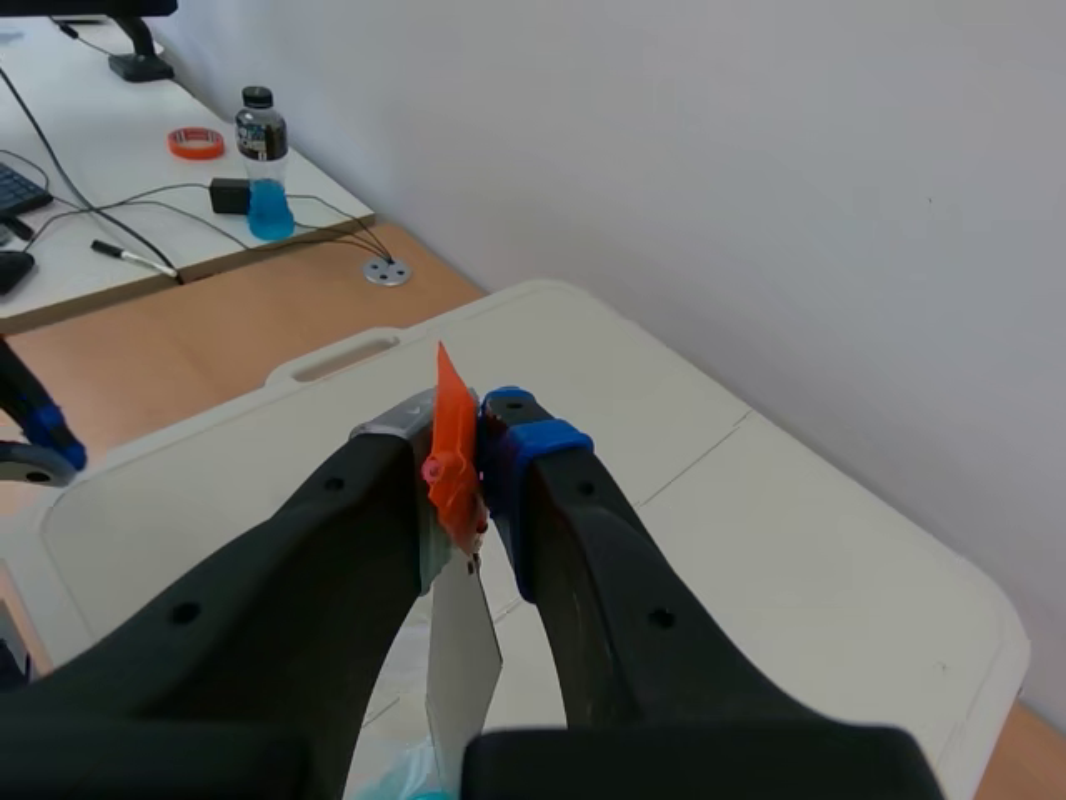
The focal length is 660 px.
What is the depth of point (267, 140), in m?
0.916
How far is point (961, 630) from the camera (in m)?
0.478
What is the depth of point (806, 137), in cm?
60.2
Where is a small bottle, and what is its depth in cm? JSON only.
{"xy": [260, 125], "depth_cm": 90.1}
